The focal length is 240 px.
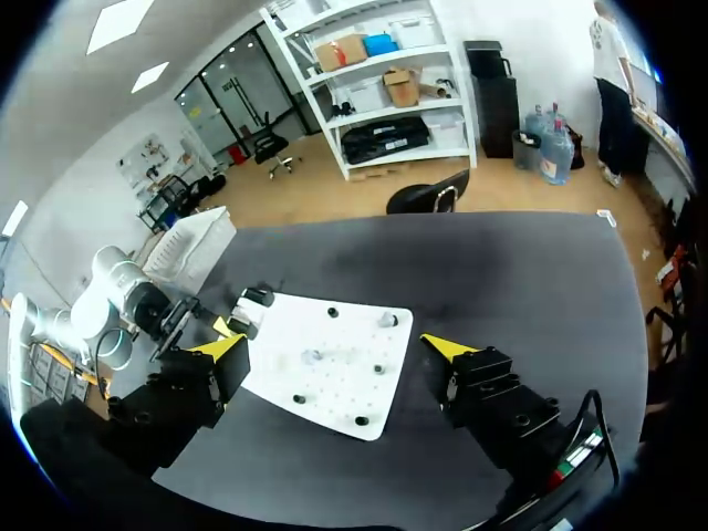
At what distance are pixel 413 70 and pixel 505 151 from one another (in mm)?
981

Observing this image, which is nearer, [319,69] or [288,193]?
[319,69]

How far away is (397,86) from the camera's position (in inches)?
48.25

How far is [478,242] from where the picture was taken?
0.294m

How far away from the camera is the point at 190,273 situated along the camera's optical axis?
46.6 centimetres

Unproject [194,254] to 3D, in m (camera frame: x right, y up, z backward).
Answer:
(-0.346, 0.007, -0.474)

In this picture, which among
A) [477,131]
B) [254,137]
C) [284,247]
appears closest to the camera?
[284,247]

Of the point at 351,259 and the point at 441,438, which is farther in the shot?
the point at 351,259

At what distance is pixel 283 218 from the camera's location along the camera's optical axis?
2046 mm

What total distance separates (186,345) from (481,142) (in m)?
2.336

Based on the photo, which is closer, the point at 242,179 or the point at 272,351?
the point at 272,351

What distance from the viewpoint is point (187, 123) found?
335.3 centimetres

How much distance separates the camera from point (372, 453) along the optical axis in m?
0.177

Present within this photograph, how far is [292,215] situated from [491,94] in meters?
1.965

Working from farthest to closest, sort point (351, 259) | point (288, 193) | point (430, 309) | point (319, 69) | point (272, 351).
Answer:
point (288, 193) > point (319, 69) > point (351, 259) > point (272, 351) > point (430, 309)

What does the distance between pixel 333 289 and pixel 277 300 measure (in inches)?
3.76

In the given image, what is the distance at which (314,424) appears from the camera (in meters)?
0.218

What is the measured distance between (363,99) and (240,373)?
183.7 centimetres

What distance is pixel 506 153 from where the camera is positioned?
4.742 ft

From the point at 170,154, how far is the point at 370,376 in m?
4.838

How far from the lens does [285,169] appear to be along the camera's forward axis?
2.841 metres

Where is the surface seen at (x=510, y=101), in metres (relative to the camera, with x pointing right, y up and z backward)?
(1.260, 1.171, -1.096)

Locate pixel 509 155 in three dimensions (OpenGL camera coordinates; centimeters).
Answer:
(140.2, 85.9, -144.4)
